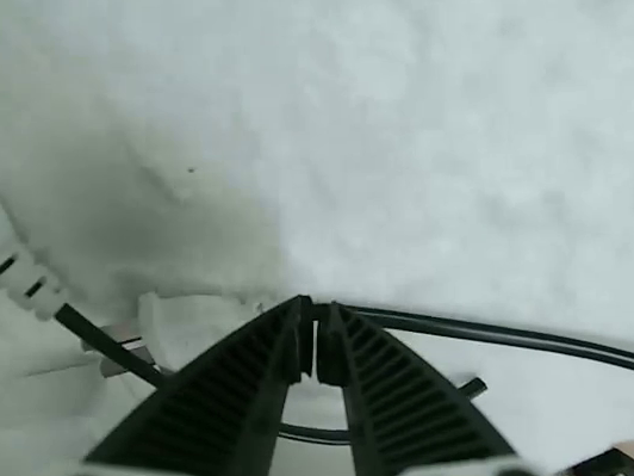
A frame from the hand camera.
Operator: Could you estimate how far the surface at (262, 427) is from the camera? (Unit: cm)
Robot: The camera is 10.1 centimetres from the surface at (262, 427).
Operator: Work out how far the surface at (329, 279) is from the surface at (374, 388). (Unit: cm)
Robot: Roughly 4.5 centimetres.
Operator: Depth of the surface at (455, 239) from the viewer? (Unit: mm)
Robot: Maybe 135 millimetres.
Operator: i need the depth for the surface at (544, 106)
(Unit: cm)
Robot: It's 11.4 centimetres away.
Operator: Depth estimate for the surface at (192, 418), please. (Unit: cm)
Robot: 9.2 centimetres or so.
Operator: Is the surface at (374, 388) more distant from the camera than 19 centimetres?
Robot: nope
